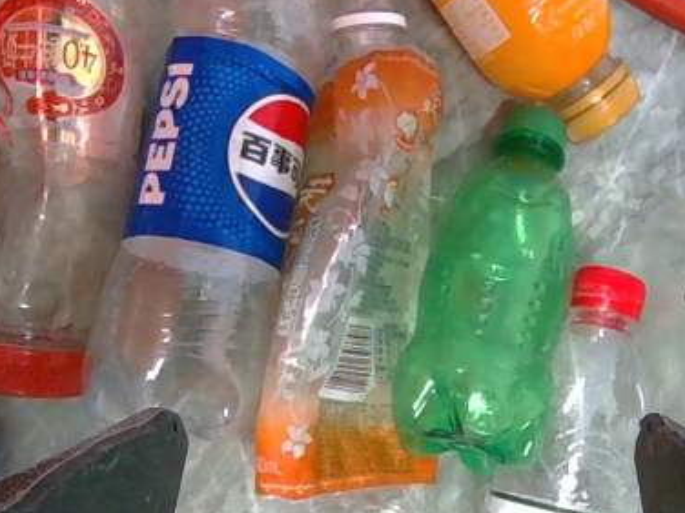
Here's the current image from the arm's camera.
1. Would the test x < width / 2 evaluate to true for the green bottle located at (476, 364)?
No
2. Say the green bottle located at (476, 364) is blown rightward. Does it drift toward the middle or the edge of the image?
The edge
